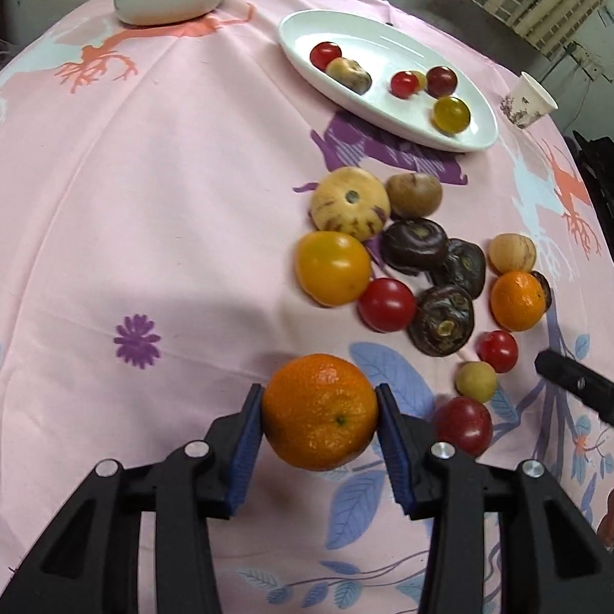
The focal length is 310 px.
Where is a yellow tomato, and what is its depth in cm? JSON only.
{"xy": [333, 267], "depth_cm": 15.3}
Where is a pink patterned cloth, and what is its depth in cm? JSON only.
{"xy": [115, 217], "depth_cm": 14.7}
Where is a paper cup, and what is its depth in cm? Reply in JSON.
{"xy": [527, 100], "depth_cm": 28.6}
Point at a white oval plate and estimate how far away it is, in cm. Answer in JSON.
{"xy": [359, 45], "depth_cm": 27.1}
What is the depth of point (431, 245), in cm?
17.7
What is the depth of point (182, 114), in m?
0.177
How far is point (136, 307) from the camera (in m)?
0.141
